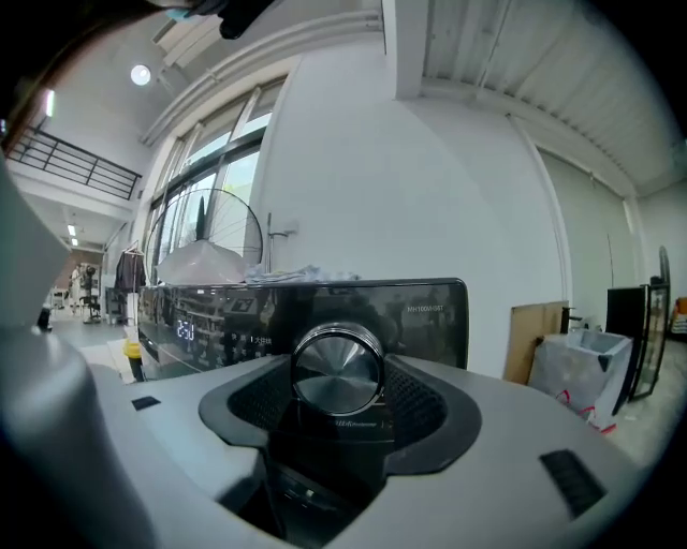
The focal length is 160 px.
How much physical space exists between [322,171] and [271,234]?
531mm

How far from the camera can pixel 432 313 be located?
0.372ft

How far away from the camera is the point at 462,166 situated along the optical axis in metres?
0.788

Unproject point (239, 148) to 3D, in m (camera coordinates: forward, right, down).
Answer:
(1.452, -1.207, -1.510)

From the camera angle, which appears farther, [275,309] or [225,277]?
[225,277]

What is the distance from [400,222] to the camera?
33.30 inches

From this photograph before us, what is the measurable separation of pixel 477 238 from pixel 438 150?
0.630 meters

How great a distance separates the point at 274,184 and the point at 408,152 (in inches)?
36.60

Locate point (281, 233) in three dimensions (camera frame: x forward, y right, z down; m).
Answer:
(0.968, -0.374, -0.264)

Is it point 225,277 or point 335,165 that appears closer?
point 225,277

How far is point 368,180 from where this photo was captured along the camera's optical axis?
89.1 centimetres

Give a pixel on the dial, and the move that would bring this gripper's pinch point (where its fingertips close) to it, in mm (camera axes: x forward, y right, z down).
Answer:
[338,370], offset (-15, 5, 6)

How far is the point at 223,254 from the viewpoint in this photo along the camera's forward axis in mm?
276

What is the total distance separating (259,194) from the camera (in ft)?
3.382

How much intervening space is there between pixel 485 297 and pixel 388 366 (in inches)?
39.86

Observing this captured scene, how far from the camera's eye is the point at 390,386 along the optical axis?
85mm

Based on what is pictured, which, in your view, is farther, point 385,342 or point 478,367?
point 478,367

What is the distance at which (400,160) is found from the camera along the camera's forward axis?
86.1 centimetres
